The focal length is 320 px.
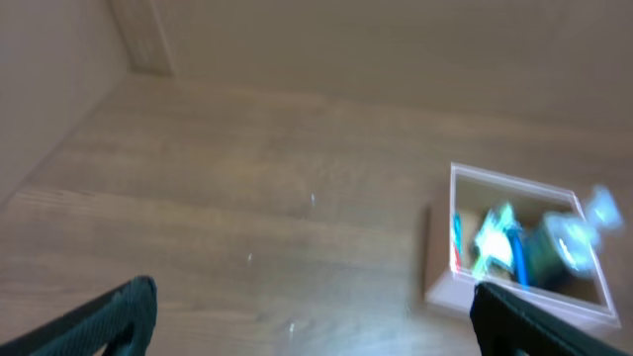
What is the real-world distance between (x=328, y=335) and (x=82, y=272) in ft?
1.18

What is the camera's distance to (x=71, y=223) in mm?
504

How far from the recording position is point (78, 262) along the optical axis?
464 millimetres

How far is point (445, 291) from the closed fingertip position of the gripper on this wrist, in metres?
0.39

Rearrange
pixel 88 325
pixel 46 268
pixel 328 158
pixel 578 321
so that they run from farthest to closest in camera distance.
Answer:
pixel 328 158
pixel 46 268
pixel 578 321
pixel 88 325

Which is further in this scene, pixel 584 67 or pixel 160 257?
pixel 584 67

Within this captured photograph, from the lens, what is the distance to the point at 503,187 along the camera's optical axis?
0.51 m

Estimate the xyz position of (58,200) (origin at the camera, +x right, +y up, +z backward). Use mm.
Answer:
(-434, -36, -531)

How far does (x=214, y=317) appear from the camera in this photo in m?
0.43

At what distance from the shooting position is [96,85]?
0.68m

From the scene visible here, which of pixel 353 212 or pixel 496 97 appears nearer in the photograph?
pixel 353 212

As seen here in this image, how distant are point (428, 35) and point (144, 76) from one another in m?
0.66

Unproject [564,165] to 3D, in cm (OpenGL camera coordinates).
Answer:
(51.9, 2.8, -67.1)

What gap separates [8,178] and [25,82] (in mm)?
163

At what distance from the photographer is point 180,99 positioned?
0.73 metres

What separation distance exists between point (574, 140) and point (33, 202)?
3.552 ft

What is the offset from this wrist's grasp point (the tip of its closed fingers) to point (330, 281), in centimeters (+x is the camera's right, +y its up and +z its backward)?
(1.9, -11.7, -37.7)

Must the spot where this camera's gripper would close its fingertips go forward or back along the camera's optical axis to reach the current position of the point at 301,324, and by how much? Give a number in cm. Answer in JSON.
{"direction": "forward", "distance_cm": 33.5}

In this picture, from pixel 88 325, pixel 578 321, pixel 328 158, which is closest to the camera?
pixel 88 325

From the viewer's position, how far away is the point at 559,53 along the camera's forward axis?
25.42 inches

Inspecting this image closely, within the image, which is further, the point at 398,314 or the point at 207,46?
the point at 207,46

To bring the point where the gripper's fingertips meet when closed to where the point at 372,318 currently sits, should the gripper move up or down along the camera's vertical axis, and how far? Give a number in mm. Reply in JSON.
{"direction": "down", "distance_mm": 160}

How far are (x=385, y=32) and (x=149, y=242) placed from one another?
584mm

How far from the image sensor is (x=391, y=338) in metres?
0.43

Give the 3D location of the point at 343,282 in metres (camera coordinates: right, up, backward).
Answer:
(0.037, -0.153, -0.473)

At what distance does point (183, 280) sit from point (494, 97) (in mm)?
738

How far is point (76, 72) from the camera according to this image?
24.67 inches
